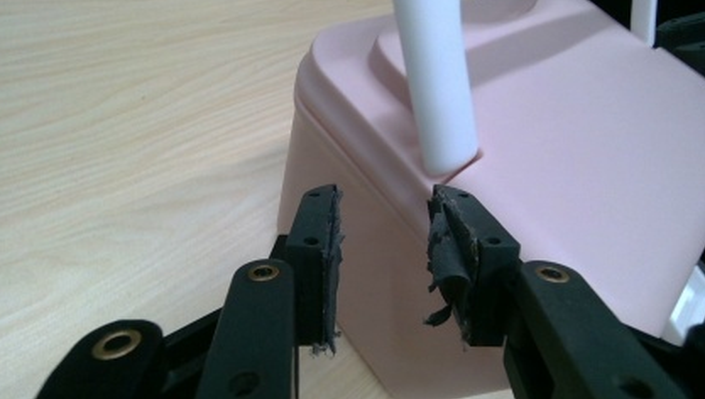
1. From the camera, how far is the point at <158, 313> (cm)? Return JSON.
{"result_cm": 20.5}
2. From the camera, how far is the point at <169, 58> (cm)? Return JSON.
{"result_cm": 32.0}
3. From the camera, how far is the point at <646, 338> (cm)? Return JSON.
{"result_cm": 6.5}
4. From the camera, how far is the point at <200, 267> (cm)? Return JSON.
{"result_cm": 22.5}
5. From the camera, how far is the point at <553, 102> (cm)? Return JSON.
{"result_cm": 14.2}
